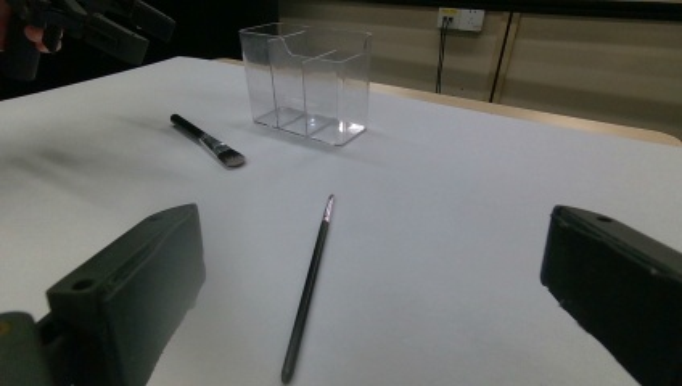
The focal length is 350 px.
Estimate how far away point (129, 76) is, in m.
0.57
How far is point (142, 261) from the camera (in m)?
0.06
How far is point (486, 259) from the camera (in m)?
0.22
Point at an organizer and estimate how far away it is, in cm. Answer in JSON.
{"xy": [306, 61], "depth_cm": 32.3}
